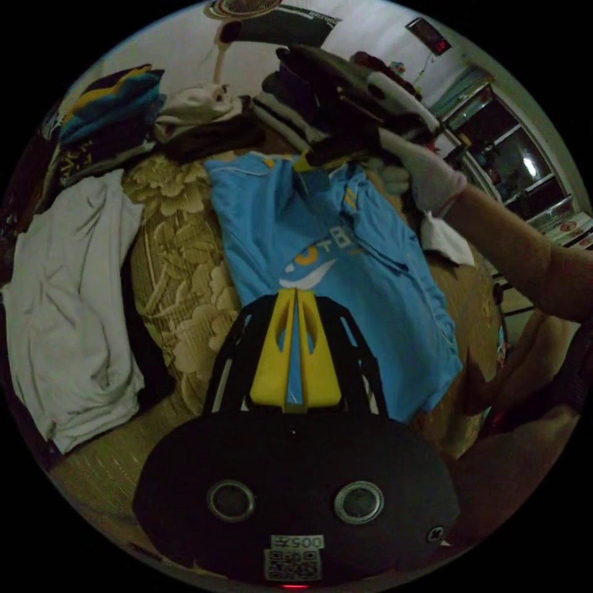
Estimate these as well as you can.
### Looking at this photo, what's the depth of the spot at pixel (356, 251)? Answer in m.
0.332 m

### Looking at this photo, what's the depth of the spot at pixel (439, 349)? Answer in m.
0.373 m

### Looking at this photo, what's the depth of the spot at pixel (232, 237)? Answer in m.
0.229 m

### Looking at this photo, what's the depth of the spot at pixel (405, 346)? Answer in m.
0.335 m

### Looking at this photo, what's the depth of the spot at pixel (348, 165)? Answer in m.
0.352 m

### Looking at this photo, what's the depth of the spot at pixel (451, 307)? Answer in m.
0.455 m

